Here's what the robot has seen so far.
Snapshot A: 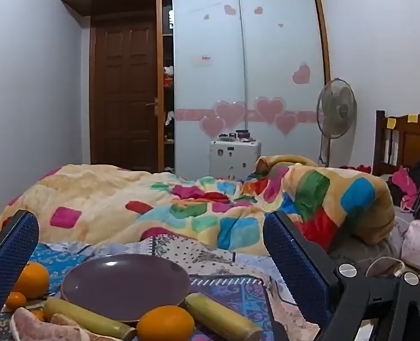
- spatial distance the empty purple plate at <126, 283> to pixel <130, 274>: 27 mm
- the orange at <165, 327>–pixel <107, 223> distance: 518 mm
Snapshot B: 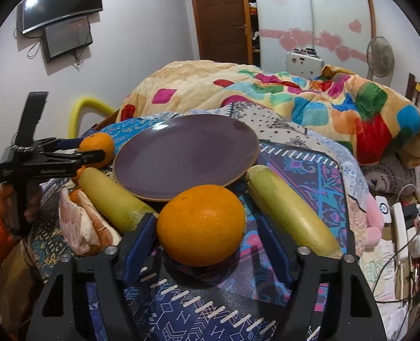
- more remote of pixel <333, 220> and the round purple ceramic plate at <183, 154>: the round purple ceramic plate at <183, 154>
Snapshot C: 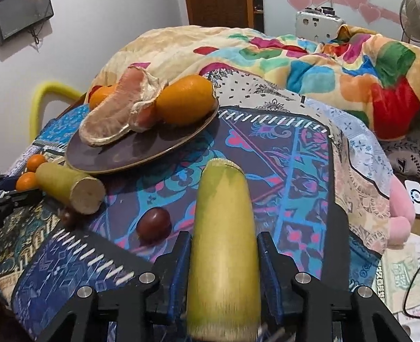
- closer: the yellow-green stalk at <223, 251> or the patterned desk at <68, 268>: the yellow-green stalk
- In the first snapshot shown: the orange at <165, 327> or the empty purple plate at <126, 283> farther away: the empty purple plate
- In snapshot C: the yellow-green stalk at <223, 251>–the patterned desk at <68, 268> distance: 127 mm
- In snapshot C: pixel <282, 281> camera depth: 73 mm
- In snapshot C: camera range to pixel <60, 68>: 1031 mm
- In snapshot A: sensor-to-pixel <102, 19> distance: 2518 mm
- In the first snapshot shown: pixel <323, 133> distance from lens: 1785 mm
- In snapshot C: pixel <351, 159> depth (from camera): 336 mm
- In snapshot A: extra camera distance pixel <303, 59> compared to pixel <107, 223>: 1443 mm
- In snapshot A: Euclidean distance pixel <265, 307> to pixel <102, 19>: 3168 mm
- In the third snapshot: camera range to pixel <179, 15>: 2190 mm
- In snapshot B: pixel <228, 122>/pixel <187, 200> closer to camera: pixel <187, 200>
